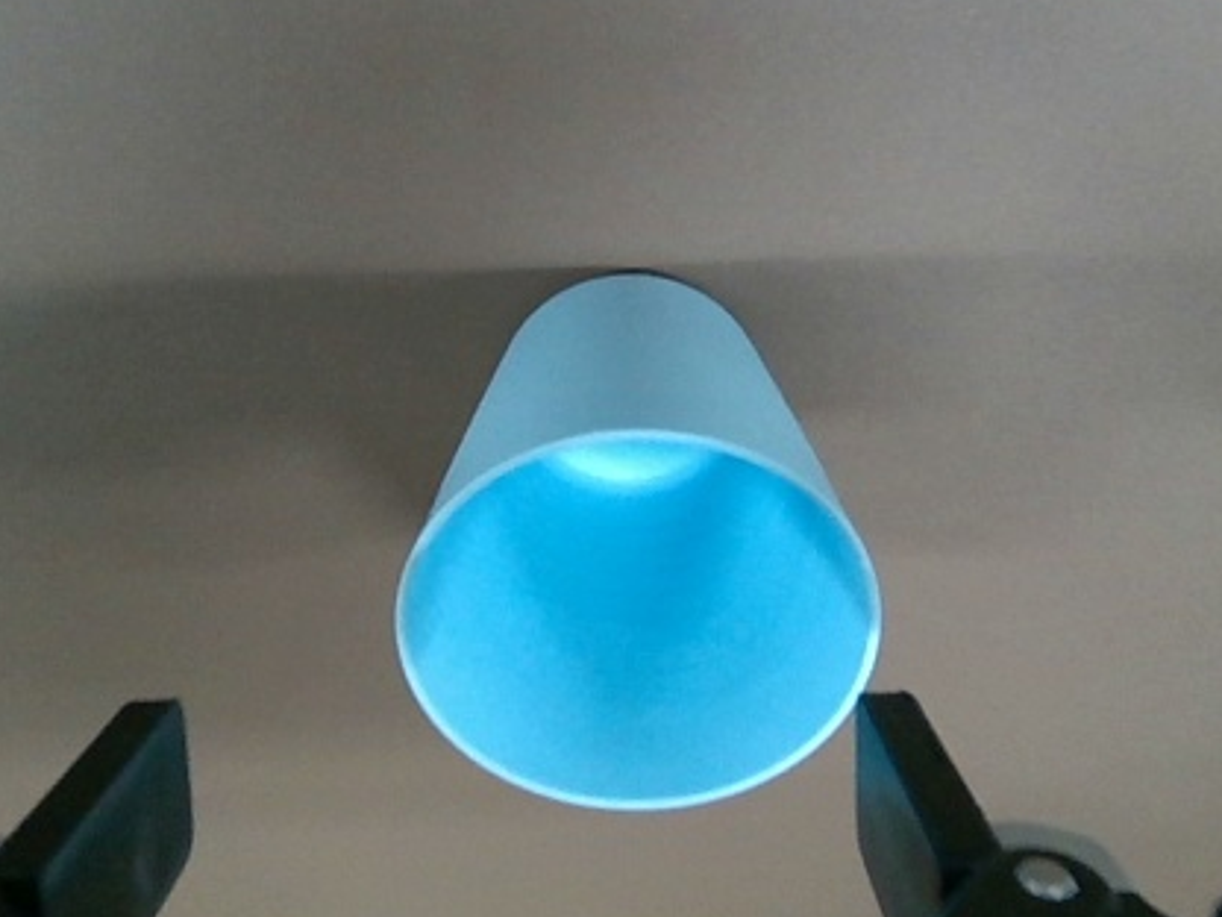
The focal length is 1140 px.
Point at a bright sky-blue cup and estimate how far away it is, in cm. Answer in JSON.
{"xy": [641, 598], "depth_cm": 23.8}
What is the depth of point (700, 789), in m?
0.191
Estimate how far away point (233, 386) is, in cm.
26.2
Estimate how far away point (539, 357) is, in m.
0.216
